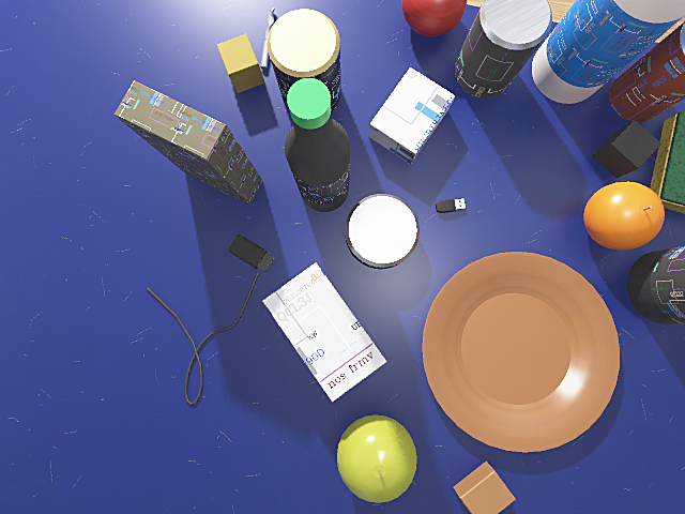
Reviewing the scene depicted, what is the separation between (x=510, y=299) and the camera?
1.666ft

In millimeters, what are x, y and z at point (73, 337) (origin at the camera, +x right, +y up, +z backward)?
(-319, -96, -510)

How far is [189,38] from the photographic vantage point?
21.70 inches

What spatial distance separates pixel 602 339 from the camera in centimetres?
49.2

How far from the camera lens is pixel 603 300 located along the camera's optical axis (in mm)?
493

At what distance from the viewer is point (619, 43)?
0.417m

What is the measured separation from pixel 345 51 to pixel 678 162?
41.8 cm

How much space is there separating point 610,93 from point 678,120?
0.262ft

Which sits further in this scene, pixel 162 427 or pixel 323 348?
pixel 162 427

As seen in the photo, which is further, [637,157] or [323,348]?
[637,157]

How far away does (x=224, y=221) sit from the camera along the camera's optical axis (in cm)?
52.4

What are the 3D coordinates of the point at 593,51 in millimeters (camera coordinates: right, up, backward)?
(258, 210, -441)

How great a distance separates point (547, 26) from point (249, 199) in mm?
366

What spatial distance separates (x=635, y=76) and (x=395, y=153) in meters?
0.280

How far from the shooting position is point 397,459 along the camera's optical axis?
42.2cm

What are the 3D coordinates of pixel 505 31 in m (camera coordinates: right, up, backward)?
(0.164, 0.226, -0.432)

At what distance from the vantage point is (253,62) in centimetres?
50.0

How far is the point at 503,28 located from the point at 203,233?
0.398 metres

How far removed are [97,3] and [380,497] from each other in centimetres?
67.9

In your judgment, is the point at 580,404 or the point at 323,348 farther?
the point at 580,404

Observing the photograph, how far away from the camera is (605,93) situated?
539 mm
